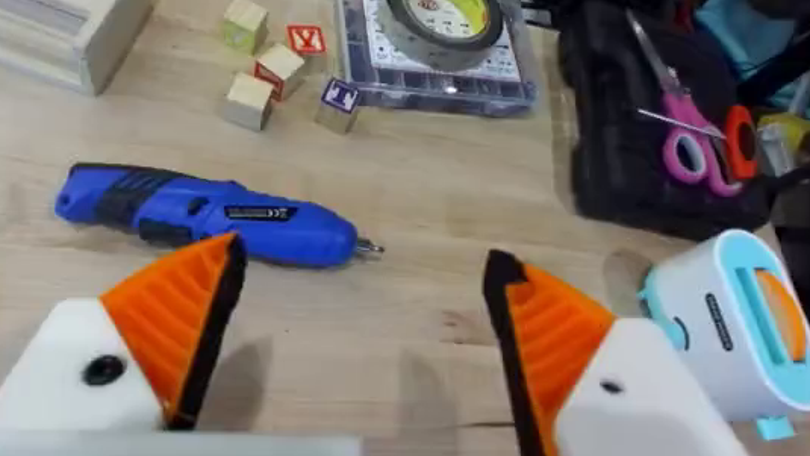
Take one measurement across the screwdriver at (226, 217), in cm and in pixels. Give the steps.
Physical span ≈ 22.3 cm
Endpoints: (61, 189), (375, 244)
Apparent span = √((375 - 61)² + (244 - 189)²) = 319 px
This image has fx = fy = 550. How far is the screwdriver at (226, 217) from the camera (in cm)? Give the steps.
Distance from the camera = focal length · physical span / apparent span = 550 · 22.3 / 319 = 38.4 cm
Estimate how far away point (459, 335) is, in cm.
42.9
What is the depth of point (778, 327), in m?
0.391
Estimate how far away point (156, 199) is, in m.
0.373
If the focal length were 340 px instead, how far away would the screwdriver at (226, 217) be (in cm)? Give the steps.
Distance from the camera = focal length · physical span / apparent span = 340 · 22.3 / 319 = 23.8 cm
